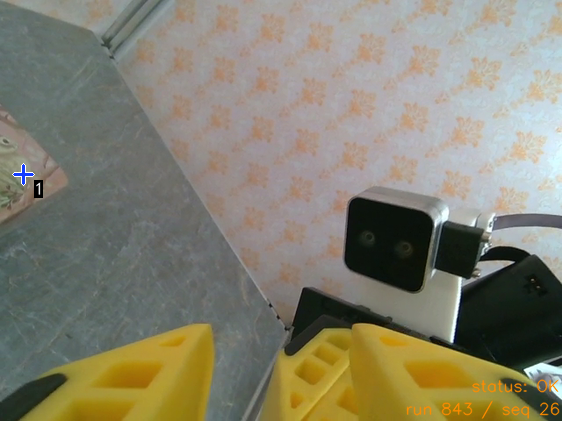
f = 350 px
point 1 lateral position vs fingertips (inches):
left: 9.0
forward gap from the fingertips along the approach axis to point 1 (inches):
8.4
